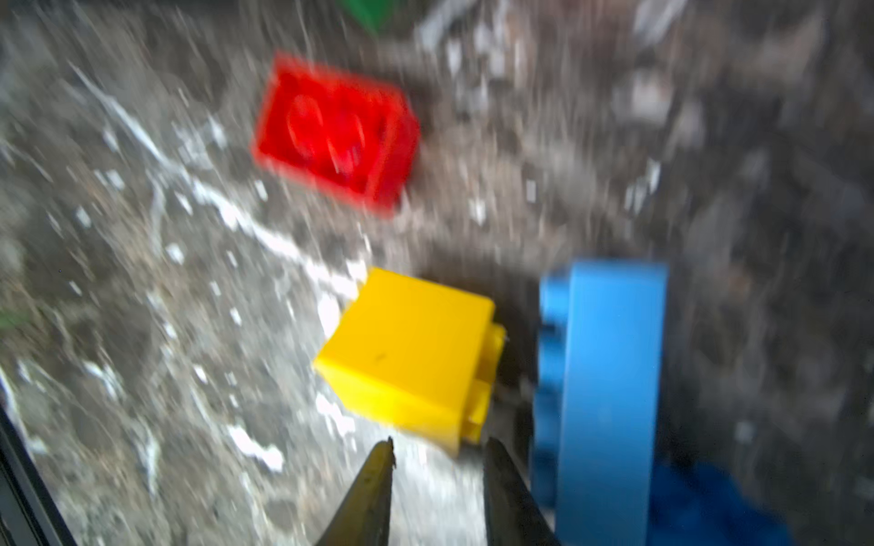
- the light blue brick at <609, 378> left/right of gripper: Right.
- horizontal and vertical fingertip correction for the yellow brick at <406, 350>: Left 0.3 in, then up 1.5 in.
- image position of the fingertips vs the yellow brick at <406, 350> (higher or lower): Lower.
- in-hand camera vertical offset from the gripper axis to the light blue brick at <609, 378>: Up 1.5 in.
